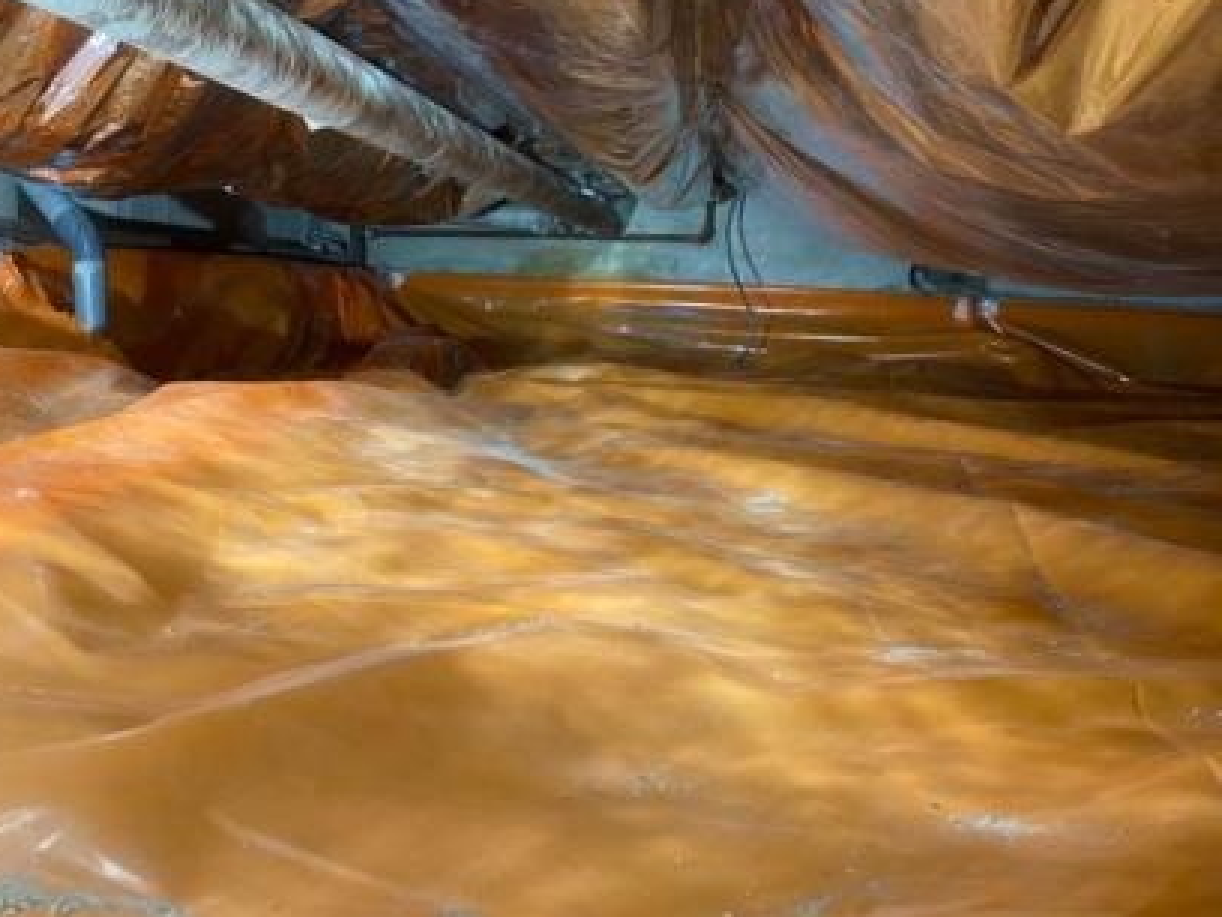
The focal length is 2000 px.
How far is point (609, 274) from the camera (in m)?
5.285
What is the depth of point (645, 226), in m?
5.256
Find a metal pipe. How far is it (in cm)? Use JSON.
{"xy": [79, 250], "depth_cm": 412.9}
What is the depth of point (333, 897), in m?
2.407
